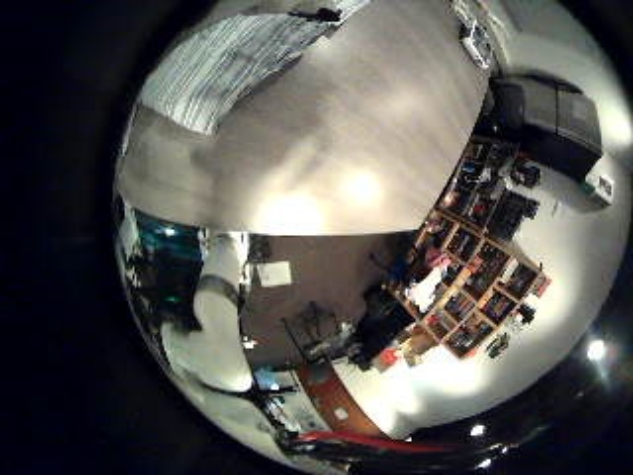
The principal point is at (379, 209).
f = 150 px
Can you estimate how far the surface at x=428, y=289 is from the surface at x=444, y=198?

approx. 123cm

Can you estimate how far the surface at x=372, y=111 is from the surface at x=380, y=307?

approx. 208cm

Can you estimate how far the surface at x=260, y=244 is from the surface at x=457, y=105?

approx. 109cm

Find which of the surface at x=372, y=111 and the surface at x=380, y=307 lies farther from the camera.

the surface at x=380, y=307

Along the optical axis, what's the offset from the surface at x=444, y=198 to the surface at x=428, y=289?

approx. -76cm

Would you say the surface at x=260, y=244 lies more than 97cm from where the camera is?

no

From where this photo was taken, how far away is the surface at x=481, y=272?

approx. 157cm

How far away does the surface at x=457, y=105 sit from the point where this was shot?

approx. 38cm

